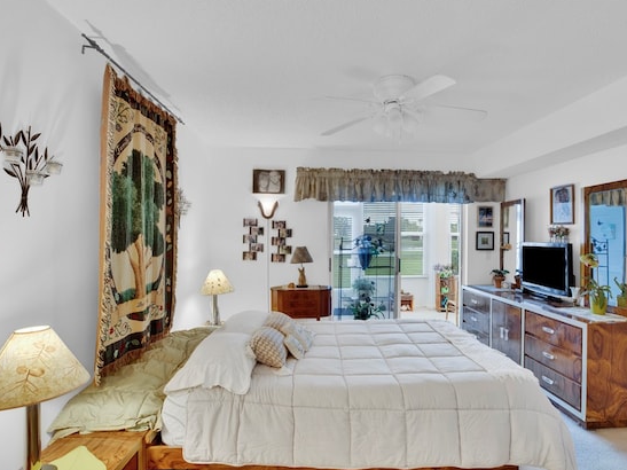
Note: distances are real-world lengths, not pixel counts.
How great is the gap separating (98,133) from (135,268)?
32.6 inches

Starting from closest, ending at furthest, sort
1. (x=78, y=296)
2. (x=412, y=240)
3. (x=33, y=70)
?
(x=33, y=70), (x=78, y=296), (x=412, y=240)

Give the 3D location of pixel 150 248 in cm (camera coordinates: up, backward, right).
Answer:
(-9, -255, -111)

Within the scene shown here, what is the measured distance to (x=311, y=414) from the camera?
1908 millimetres

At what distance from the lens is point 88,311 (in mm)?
2120

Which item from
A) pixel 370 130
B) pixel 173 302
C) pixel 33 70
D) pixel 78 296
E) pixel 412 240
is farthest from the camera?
pixel 412 240

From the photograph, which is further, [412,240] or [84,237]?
[412,240]

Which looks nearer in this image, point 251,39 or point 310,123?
point 251,39

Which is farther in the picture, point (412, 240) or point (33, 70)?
point (412, 240)

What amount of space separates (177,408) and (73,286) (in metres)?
0.85

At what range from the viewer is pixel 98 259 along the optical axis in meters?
2.20

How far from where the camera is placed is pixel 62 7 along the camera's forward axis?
6.00ft

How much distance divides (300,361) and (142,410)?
2.97 feet

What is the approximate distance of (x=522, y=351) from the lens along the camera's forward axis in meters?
3.45

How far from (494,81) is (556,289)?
220 cm

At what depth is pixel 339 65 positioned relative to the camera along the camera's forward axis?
230cm

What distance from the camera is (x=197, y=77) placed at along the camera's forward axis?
257 cm

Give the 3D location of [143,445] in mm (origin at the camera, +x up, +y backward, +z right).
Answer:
(-1066, -1885, -854)

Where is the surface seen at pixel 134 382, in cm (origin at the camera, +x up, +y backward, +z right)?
(-82, -207, -99)

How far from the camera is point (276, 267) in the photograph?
4.51 m

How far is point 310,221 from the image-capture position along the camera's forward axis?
14.9 feet

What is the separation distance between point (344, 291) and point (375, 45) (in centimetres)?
322

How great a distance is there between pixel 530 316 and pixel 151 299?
130 inches
